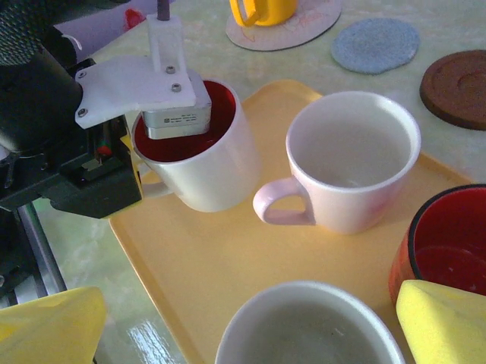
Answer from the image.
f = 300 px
Seen from the gripper's frame, the fingertips reach the plain white cup at <311, 327> by moving 4.3 cm right, 10.0 cm down and 7.0 cm forward.
Taken left-right from the claw, the red cup at <444, 243> is located 14.9 cm right.
The sideways correction needed to align the end effector with the yellow tray at <198, 265> is 4.5 cm left.
With the gripper as reference, the pinkish white cup at <353, 174> sits to the right.
Measured along the approach axis, the fingertips are short of the pinkish white cup at <353, 174> by 17.8 cm.
